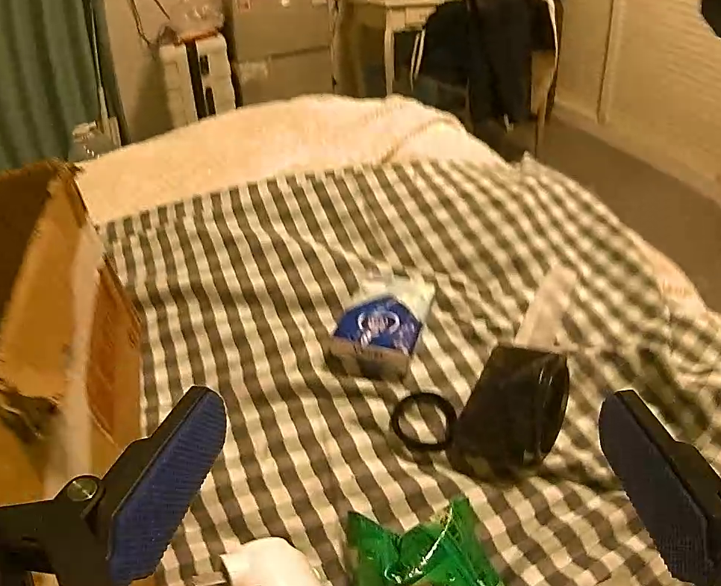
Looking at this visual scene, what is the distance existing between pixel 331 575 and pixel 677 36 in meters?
2.29

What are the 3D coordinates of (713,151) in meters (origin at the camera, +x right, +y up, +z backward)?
(1.562, 0.617, -1.534)

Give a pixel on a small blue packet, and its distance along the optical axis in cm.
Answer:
(379, 328), 29.2 cm

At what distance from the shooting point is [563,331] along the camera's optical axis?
31.1 cm

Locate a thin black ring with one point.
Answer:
(424, 422)

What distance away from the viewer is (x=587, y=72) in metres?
2.07

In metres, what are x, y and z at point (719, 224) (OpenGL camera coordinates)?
(1.496, 0.268, -1.485)

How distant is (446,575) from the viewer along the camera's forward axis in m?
0.18

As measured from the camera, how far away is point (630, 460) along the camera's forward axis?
3.46 inches

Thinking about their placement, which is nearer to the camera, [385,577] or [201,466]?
[201,466]

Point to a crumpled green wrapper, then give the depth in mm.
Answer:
(420, 568), 178 mm

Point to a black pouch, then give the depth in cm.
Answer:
(515, 411), 23.5 cm

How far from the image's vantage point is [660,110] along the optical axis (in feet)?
5.64

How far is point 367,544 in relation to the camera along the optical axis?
191mm

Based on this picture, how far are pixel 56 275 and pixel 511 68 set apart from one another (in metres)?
1.54

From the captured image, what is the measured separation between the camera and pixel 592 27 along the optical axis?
6.217ft

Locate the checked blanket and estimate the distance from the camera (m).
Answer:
(308, 274), 0.357 m

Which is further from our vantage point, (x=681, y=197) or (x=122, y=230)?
(x=681, y=197)

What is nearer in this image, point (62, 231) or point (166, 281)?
point (62, 231)

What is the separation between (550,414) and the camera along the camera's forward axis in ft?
0.79

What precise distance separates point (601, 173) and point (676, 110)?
51.1 centimetres

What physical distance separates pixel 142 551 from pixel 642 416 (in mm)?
109

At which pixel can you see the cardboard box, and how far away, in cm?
[17, 288], 14.0 cm
